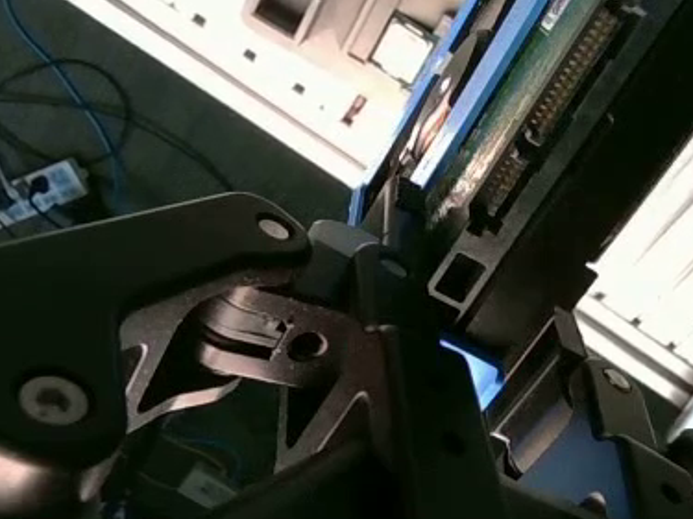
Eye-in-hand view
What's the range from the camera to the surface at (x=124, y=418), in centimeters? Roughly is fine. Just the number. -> 7
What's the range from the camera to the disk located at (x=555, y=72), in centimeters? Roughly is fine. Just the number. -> 13
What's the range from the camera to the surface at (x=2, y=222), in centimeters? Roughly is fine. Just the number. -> 144
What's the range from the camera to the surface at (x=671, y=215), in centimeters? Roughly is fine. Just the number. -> 53
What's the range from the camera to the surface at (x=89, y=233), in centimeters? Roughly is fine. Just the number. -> 9
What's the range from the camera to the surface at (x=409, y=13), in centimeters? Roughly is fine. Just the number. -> 48
